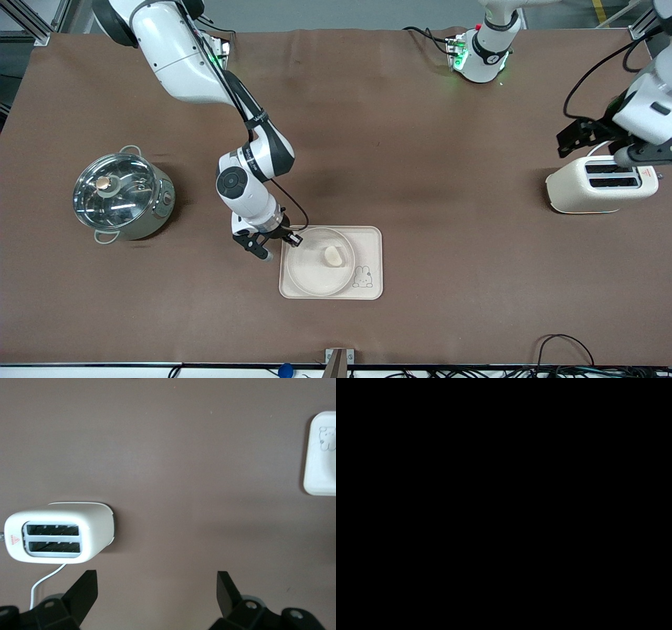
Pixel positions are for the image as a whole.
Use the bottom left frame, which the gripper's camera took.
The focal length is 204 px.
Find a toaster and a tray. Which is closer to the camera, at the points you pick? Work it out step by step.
Toaster: pixel (57, 538), depth ≈ 47.6 cm
Tray: pixel (320, 457), depth ≈ 55.3 cm
Comparison: 47.6 < 55.3
Answer: toaster
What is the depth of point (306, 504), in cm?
57.4
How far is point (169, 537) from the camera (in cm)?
61.0
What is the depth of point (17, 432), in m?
0.596
